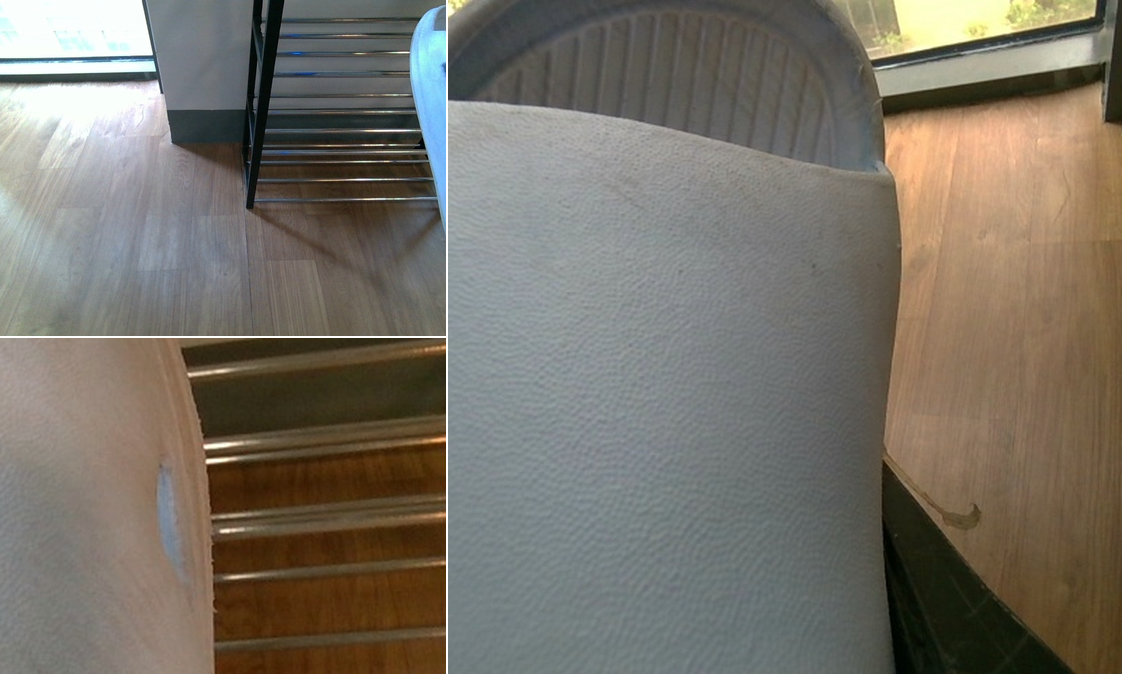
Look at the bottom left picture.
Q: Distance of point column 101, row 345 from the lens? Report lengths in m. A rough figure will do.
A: 0.08
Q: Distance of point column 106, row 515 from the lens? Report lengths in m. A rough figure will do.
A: 0.07
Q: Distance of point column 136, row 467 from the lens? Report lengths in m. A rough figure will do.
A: 0.08
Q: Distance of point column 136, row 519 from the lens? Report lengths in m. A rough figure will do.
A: 0.07
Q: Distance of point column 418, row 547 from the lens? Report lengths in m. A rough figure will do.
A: 0.59
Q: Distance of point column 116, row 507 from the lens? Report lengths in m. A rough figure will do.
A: 0.07
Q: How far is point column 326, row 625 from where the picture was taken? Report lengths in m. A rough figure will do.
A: 0.56
